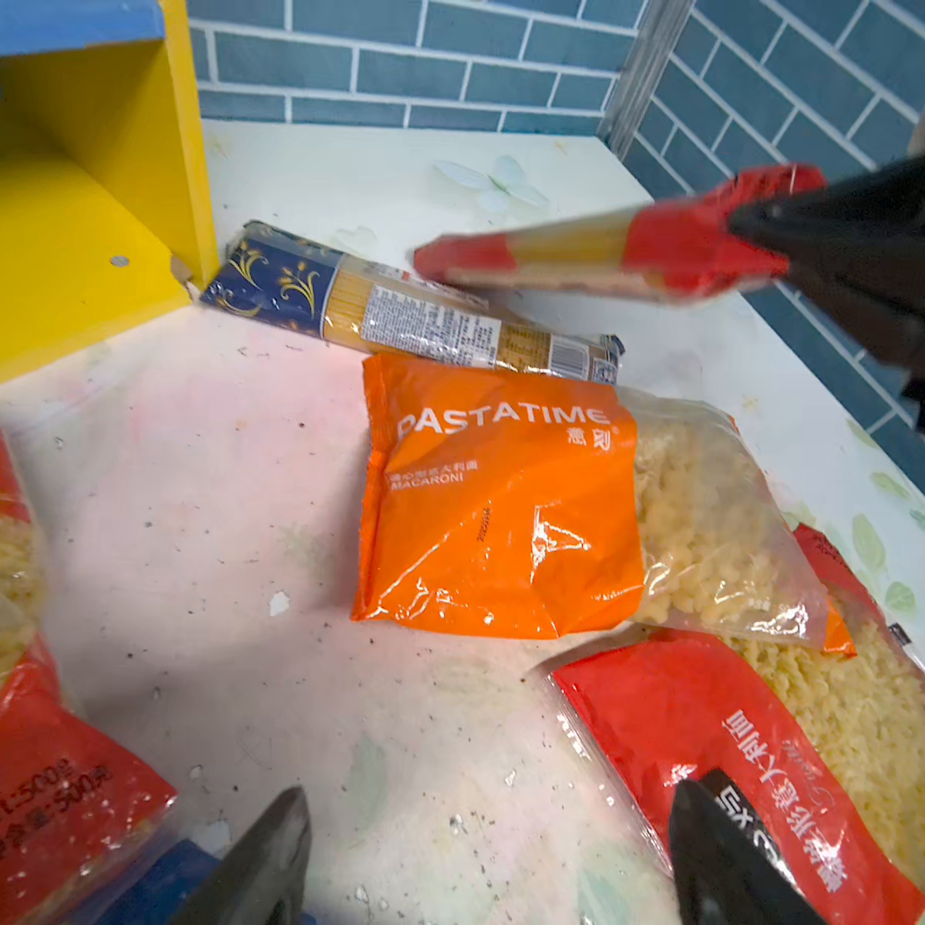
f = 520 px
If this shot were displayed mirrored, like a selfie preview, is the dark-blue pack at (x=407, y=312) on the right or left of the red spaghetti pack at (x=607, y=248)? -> Right.
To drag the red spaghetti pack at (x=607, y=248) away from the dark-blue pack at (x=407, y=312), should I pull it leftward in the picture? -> No.
